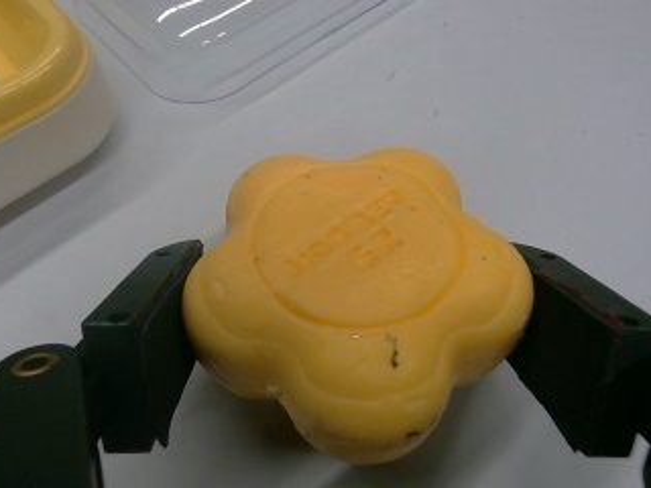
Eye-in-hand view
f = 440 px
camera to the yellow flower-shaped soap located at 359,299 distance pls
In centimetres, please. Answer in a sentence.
The depth is 6.5 cm.
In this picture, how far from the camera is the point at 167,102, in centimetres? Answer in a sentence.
It's roughly 15.0 cm from the lens.
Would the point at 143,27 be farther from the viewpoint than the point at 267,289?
yes
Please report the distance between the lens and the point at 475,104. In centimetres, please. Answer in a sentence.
It's roughly 15.2 cm from the lens.
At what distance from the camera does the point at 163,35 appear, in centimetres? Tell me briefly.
16.6 cm from the camera.
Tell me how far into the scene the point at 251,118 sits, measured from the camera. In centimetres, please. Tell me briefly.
About 14.7 cm.
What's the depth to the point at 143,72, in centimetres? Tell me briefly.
15.6 cm from the camera.
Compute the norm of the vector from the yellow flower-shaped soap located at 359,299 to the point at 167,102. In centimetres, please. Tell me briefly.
Roughly 11.8 cm.
